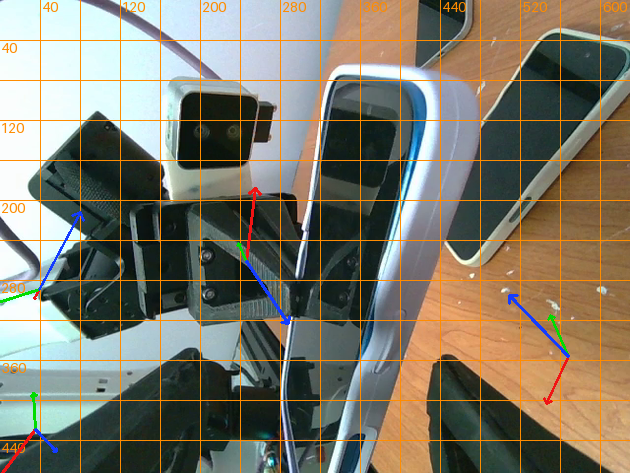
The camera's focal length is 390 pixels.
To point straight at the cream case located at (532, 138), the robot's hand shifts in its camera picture up.
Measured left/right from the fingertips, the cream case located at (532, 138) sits 5.1 in right.
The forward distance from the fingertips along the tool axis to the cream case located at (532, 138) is 6.6 in.
